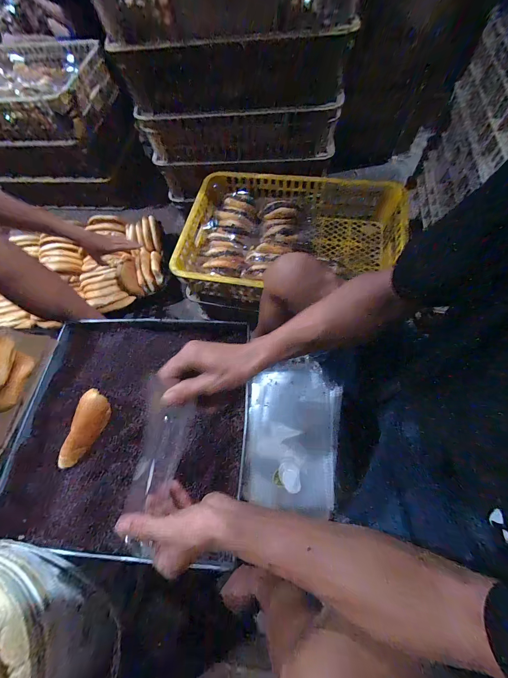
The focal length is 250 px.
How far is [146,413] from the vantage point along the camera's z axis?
50.9 cm

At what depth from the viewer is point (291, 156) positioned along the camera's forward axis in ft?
2.793

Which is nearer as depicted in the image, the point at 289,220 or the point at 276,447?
the point at 276,447

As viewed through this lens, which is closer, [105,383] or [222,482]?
[222,482]

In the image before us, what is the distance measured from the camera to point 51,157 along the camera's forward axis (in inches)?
40.38

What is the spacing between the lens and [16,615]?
34.3cm

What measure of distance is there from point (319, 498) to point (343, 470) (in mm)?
64

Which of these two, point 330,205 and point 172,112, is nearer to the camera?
point 172,112

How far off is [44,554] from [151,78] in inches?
41.01

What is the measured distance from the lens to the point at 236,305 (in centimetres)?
76.5

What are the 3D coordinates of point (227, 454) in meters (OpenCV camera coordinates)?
(-0.051, 0.224, 0.488)

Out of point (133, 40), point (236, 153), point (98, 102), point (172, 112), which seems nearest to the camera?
point (133, 40)

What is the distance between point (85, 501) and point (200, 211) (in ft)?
2.506

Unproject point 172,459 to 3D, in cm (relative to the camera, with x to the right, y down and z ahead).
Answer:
(-15.3, 22.6, 47.1)

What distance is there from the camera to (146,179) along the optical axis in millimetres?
1065

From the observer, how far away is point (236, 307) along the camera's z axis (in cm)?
78.0

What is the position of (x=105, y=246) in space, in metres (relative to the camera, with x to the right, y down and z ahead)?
(-0.476, -0.296, 0.808)

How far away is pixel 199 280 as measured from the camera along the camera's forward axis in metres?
0.671

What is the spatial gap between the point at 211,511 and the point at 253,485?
188 millimetres

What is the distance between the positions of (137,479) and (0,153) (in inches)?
57.95

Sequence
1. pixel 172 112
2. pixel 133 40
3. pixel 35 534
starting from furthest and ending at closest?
pixel 172 112 > pixel 133 40 > pixel 35 534

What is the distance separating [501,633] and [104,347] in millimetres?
683

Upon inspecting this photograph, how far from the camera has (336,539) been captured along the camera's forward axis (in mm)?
270
